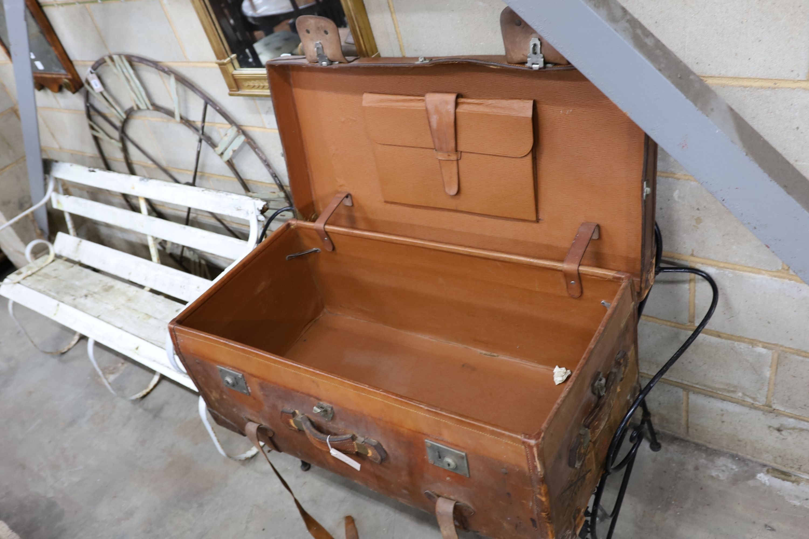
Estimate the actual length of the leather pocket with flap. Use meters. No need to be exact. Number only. 0.4
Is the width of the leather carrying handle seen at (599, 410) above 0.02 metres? Yes
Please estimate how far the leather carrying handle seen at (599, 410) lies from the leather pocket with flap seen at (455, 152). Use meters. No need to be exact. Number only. 0.6
